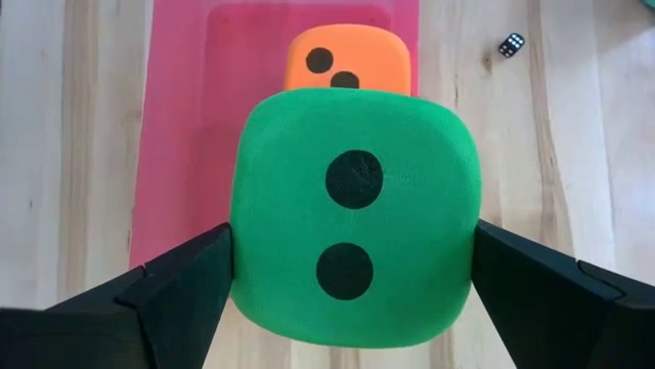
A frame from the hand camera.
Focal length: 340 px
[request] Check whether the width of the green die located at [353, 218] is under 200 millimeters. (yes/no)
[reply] Yes.
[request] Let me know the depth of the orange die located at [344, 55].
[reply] 20.7 centimeters.
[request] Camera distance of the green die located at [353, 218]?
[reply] 9.8 centimeters.
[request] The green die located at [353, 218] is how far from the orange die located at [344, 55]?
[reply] 14.1 centimeters.
